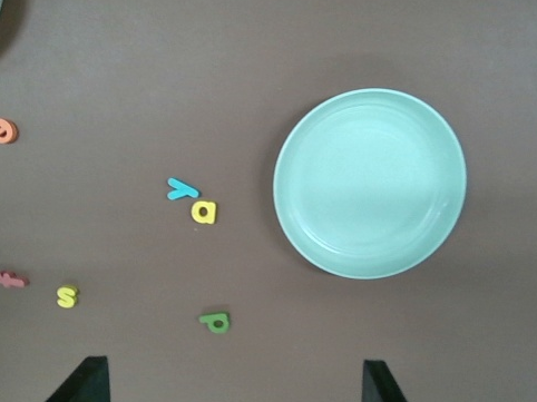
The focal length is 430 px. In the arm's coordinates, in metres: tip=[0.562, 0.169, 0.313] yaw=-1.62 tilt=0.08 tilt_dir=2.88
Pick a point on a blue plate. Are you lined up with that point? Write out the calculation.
Blue plate: at (370, 182)
Going straight down, the gripper lands at: (260, 210)
Gap right in the picture ≈ 0.120 m
Gap up in the picture ≈ 0.032 m
Picture right, in the arm's axes = (cos(yaw), sin(yaw)) = (cos(-1.62), sin(-1.62)) = (-0.049, -0.999)
Picture up, in the arm's axes = (-sin(yaw), cos(yaw)) = (0.999, -0.049)
Move = gap right × picture right + gap up × picture up = 0.120 × (-0.049, -0.999) + 0.032 × (0.999, -0.049) = (0.026, -0.121) m
New position = tip + move = (0.562, 0.169) + (0.026, -0.121) = (0.588, 0.048) m
Length of the move = √(0.026² + (-0.121)²) = 0.124 m
Lined up (within 0.02 m)? 0.124 ≥ 0.02, so no
